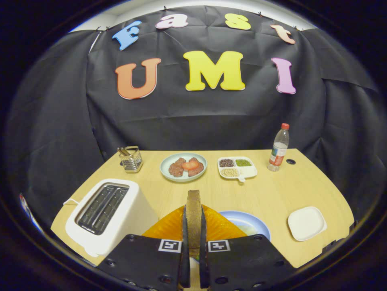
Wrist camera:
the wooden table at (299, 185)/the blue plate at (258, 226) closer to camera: the blue plate
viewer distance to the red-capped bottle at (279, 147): 0.442m
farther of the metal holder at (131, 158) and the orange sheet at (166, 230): the metal holder
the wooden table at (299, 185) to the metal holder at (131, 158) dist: 0.706m
